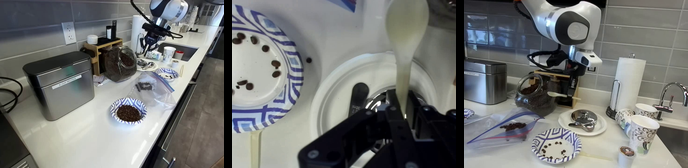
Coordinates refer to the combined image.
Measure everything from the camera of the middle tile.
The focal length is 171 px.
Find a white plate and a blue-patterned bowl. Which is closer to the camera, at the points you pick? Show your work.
White plate: at (322, 112), depth ≈ 25.8 cm
Blue-patterned bowl: at (295, 69), depth ≈ 21.3 cm
Comparison: 21.3 < 25.8
Closer to the camera: blue-patterned bowl
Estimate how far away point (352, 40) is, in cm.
25.9
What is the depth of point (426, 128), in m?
0.110
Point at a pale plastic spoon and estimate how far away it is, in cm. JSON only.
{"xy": [407, 22], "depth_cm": 16.8}
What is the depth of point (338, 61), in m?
0.261
